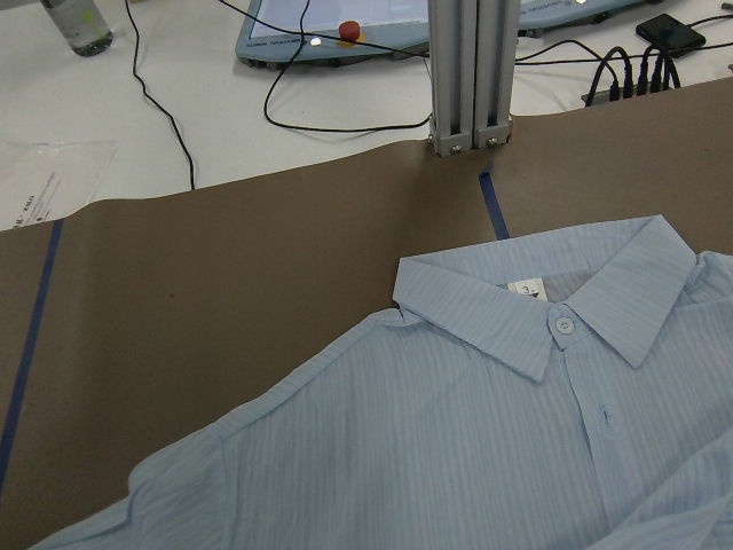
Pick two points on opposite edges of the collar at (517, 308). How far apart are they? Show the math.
True size ≈ 18.4 cm
Endpoints: (428, 321), (682, 286)
Apparent size = √((682 − 428)² + (321 − 286)²) = 256 px
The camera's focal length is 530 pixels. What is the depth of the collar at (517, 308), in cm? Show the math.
Depth = focal length × true size / apparent size = 530 × 18.4 / 256 = 38.1 cm
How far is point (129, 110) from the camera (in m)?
0.76
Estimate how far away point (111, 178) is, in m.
0.69
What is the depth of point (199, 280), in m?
0.45
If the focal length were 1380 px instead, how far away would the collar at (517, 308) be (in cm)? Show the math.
Depth = focal length × true size / apparent size = 1380 × 18.4 / 256 = 99.2 cm
